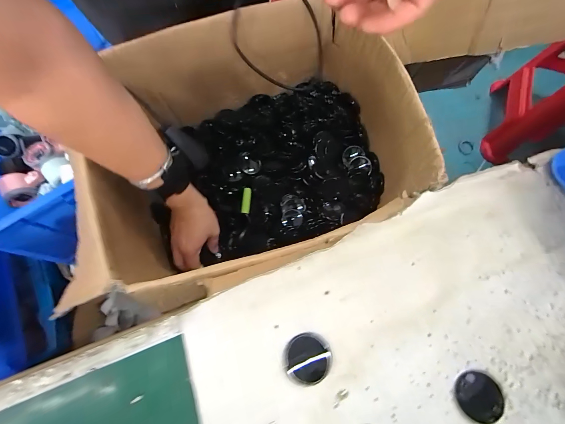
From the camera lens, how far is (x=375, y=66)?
374mm

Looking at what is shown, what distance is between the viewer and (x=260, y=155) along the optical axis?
0.51m

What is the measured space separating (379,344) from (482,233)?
144mm

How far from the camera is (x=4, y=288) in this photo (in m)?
0.62

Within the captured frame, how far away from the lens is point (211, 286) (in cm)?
25.8

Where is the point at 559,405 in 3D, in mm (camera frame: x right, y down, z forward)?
(228, 158, 221)

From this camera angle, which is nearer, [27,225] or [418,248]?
[418,248]

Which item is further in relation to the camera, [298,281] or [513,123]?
[513,123]

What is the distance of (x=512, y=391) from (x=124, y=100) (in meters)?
0.43

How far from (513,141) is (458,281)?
104.6 centimetres

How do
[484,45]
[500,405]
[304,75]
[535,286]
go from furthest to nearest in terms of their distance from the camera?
[304,75]
[484,45]
[535,286]
[500,405]

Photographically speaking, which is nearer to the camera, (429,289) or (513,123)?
(429,289)

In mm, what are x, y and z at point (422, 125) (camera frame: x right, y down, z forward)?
(163, -101, 317)

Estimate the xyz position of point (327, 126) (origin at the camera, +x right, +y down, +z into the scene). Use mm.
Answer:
(80, -151, 486)

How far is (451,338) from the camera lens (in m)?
0.24

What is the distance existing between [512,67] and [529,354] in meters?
1.28

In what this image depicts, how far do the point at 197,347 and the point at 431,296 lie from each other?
0.687 ft

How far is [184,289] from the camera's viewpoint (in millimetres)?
283

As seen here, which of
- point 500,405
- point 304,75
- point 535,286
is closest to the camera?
point 500,405

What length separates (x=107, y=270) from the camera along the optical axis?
275 millimetres

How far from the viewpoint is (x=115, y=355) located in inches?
9.51

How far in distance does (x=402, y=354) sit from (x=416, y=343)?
0.65 inches

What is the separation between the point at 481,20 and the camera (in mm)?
349
